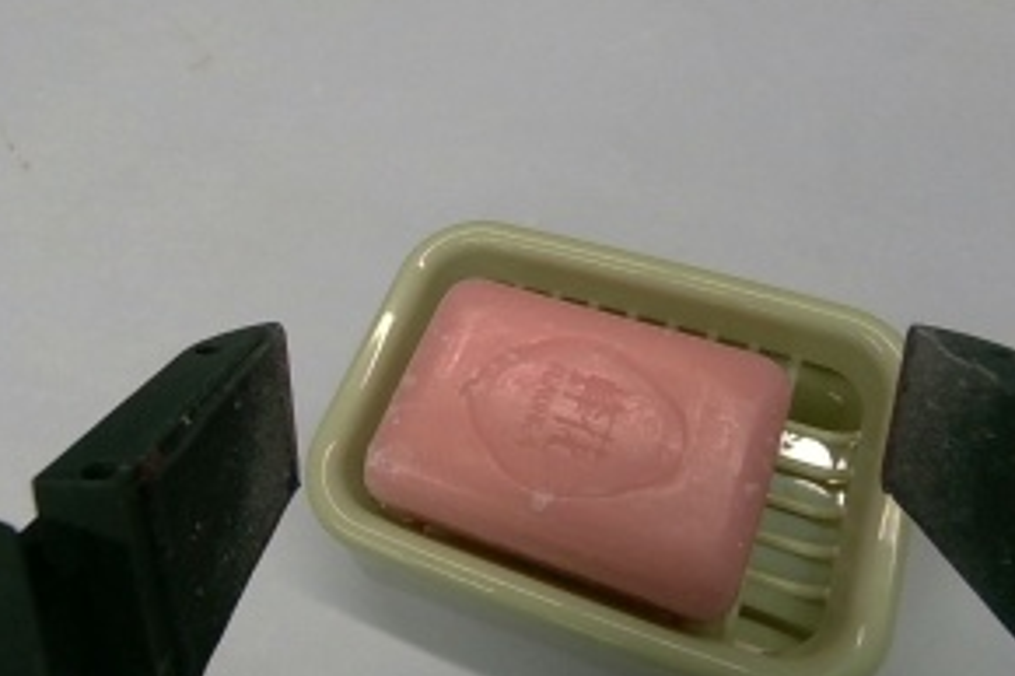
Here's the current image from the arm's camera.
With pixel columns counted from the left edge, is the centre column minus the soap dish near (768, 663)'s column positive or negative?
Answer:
negative
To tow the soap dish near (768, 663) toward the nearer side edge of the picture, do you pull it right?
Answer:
yes
